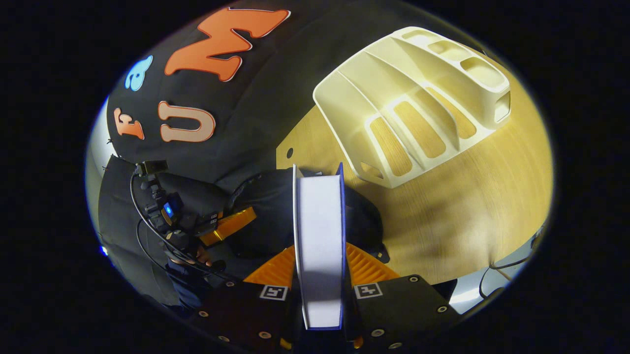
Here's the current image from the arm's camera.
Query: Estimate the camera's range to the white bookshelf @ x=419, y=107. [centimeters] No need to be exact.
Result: The white bookshelf @ x=419, y=107 sits about 29 centimeters away.
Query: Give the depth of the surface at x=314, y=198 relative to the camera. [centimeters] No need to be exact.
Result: Somewhere near 12 centimeters.
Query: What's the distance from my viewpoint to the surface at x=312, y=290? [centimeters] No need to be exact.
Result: I'd say 10 centimeters.
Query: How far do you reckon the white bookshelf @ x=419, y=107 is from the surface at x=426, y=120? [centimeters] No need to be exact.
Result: Roughly 5 centimeters.
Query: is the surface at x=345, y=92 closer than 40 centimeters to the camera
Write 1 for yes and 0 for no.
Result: 1
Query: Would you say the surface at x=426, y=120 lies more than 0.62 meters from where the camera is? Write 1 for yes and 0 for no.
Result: 0
